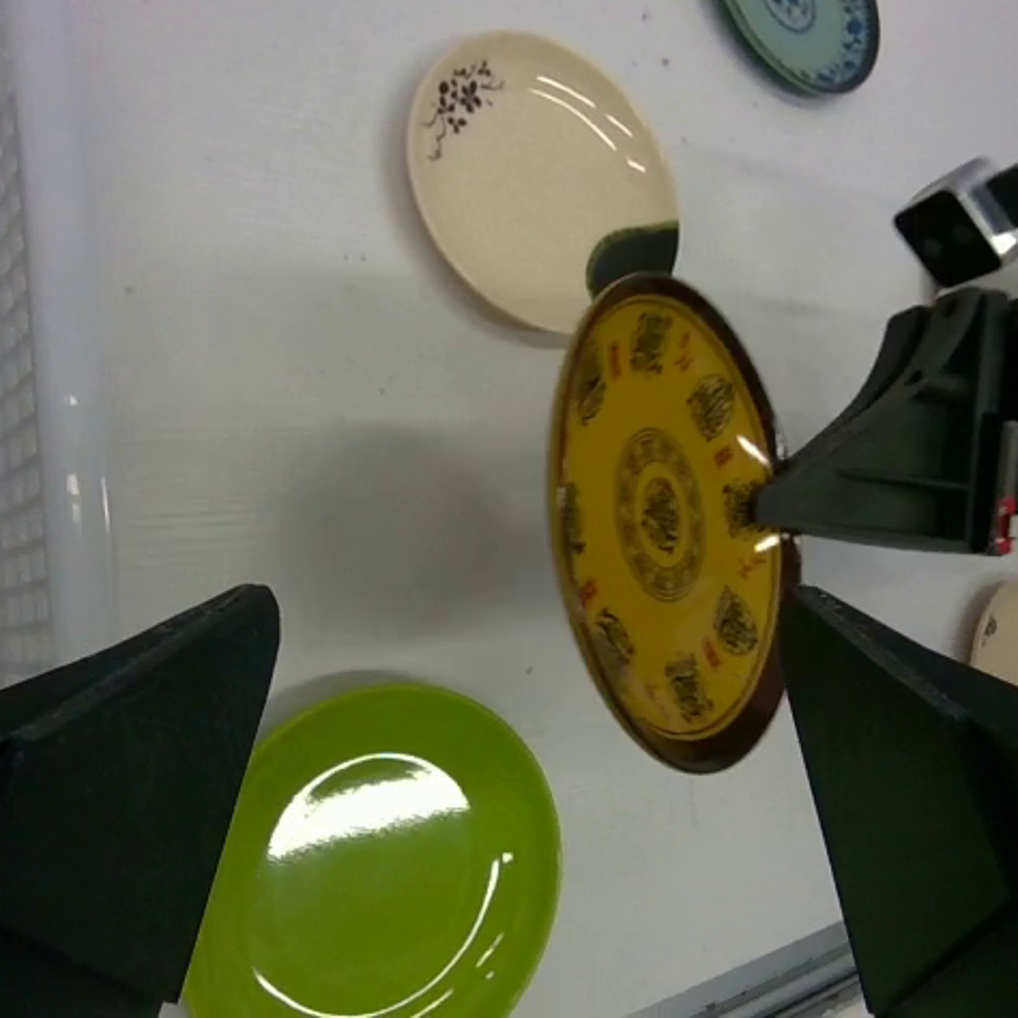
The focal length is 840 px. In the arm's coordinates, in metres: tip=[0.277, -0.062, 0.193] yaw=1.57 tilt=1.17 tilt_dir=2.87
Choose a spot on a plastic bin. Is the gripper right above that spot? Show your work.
Plastic bin: pixel (26, 374)
Spot straight below the gripper: (268, 649)
Error right in the image ≈ -0.083 m
Error up in the image ≈ 0.061 m
Image right, in the arm's axes = (cos(yaw), sin(yaw)) = (cos(1.57), sin(1.57)) = (0.001, 1.000)
Image up, in the arm's axes = (-sin(yaw), cos(yaw)) = (-1.000, 0.001)
Move = error right × image right + error up × image up = -0.083 × (0.001, 1.000) + 0.061 × (-1.000, 0.001) = (-0.061, -0.083) m
Target = tip + move = (0.277, -0.062) + (-0.061, -0.083) = (0.216, -0.145) m
Distance to move = √((-0.061)² + (-0.083)²) = 0.103 m
Lined up (within 0.02 m)? 0.103 ≥ 0.02, so no
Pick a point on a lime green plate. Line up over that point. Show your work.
Lime green plate: pixel (381, 857)
Spot straight below the gripper: (268, 649)
Error right in the image ≈ 0.046 m
Error up in the image ≈ -0.079 m
Image right, in the arm's axes = (cos(yaw), sin(yaw)) = (cos(1.57), sin(1.57)) = (0.001, 1.000)
Image up, in the arm's axes = (-sin(yaw), cos(yaw)) = (-1.000, 0.001)
Move = error right × image right + error up × image up = 0.046 × (0.001, 1.000) + (-0.079) × (-1.000, 0.001) = (0.079, 0.046) m
Target = tip + move = (0.277, -0.062) + (0.079, 0.046) = (0.356, -0.016) m
Distance to move = √(0.079² + 0.046²) = 0.091 m
Lined up before moving (within 0.02 m)? 0.091 ≥ 0.02, so no
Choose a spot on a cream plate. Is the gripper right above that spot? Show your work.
Cream plate: pixel (533, 170)
Spot straight below the gripper: (268, 649)
Error right in the image ≈ 0.107 m
Error up in the image ≈ 0.228 m
Image right, in the arm's axes = (cos(yaw), sin(yaw)) = (cos(1.57), sin(1.57)) = (0.001, 1.000)
Image up, in the arm's axes = (-sin(yaw), cos(yaw)) = (-1.000, 0.001)
Move = error right × image right + error up × image up = 0.107 × (0.001, 1.000) + 0.228 × (-1.000, 0.001) = (-0.228, 0.107) m
Target = tip + move = (0.277, -0.062) + (-0.228, 0.107) = (0.049, 0.045) m
Distance to move = √((-0.228)² + 0.107²) = 0.252 m
Lined up (within 0.02 m)? 0.252 ≥ 0.02, so no
